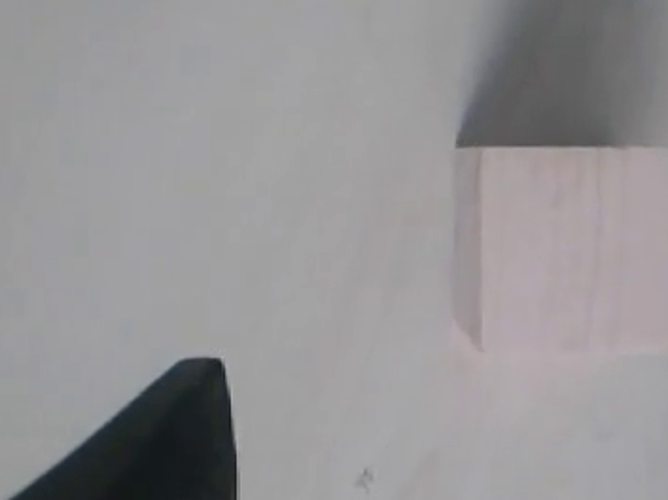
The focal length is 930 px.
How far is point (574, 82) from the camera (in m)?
0.220
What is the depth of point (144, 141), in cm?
20.7
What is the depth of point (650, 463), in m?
0.222
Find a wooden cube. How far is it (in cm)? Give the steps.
Pixel: (562, 243)
Edges: (564, 148), (564, 351)
Apparent size = 351 - 148 = 203 px
True size ≈ 3.9 cm
Distance from the camera = focal length * true size / apparent size = 930 * 3.9 / 203 = 17.9 cm
